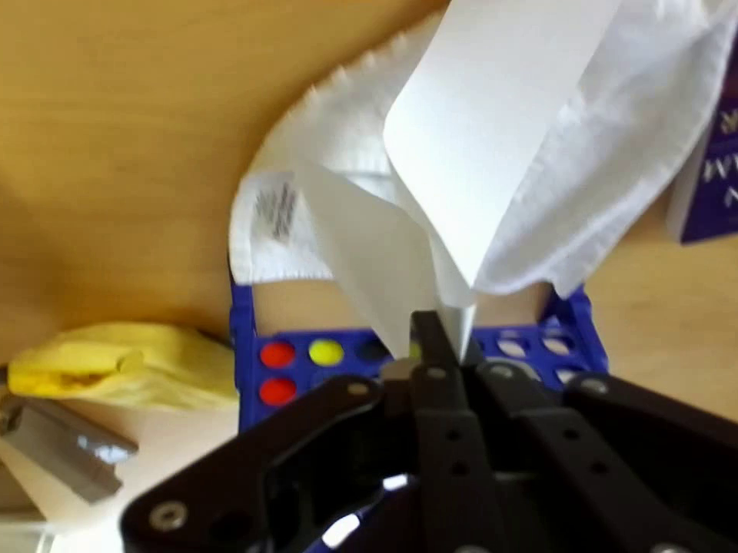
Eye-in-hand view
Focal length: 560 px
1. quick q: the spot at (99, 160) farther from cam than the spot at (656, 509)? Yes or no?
Yes.
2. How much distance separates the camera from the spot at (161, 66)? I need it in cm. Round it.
About 31 cm.
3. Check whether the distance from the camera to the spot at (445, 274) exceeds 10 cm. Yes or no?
Yes.
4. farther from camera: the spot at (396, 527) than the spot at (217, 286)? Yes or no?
No.
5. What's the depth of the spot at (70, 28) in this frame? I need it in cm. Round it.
About 29 cm.
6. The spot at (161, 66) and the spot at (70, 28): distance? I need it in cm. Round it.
About 5 cm.
